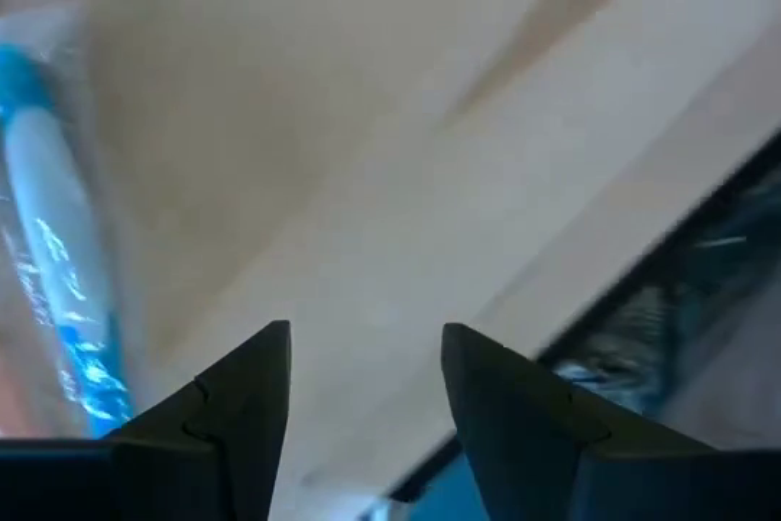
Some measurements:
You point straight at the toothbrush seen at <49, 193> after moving 7 cm left and 4 cm up.
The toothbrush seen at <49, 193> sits 10 cm from the camera.
